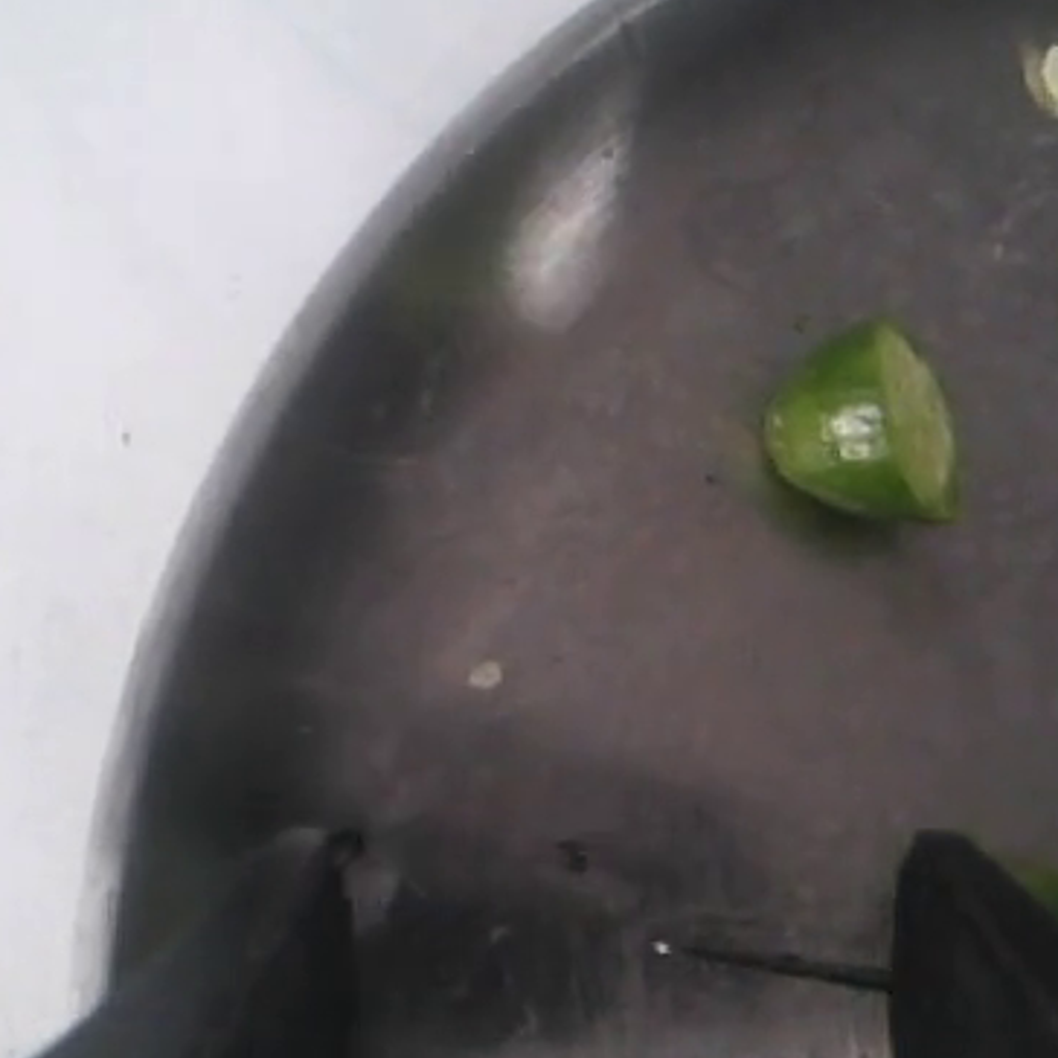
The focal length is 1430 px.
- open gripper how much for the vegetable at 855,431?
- 2.0 centimetres
